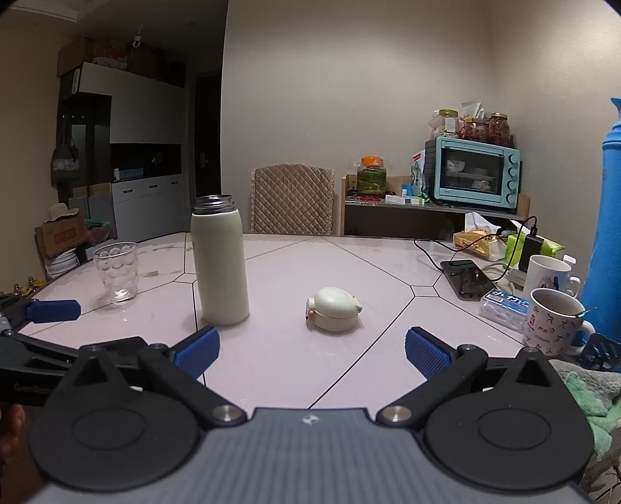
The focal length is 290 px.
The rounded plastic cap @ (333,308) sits 0.352m from the camera.
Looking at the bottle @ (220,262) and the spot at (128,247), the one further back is the spot at (128,247).
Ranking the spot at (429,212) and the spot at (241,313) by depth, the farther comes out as the spot at (429,212).
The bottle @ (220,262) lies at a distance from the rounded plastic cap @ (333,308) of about 0.149m.
